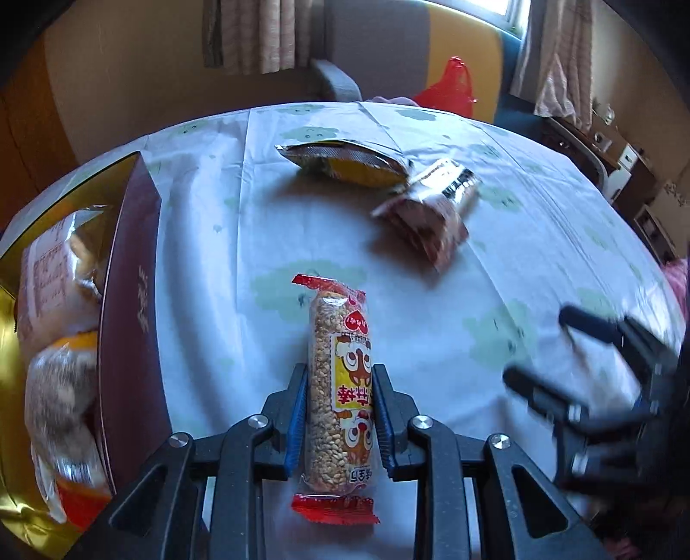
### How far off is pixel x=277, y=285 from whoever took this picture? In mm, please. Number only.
155

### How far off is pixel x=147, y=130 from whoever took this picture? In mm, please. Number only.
870

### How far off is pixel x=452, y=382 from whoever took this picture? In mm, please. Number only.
130

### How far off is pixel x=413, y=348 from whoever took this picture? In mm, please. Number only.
140

